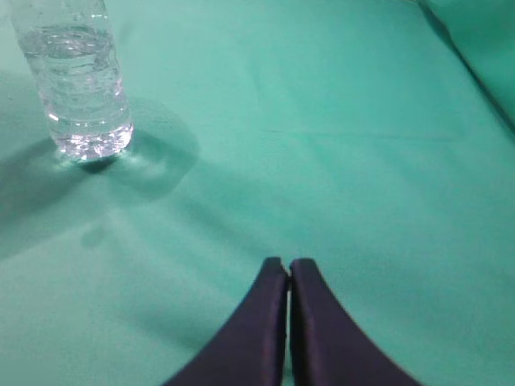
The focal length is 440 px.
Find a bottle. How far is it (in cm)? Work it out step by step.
Location: (60, 22)
Edges: (29, 64), (113, 42)
Size in pixels = √((113 - 29)² + (64 - 42)²) = 87 px
True size ≈ 5.3 cm
Depth = focal length × true size / size in pixels = 440 × 5.3 / 87 = 26.8 cm
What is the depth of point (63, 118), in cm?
30.5
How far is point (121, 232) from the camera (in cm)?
28.7
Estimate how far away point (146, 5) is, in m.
0.581
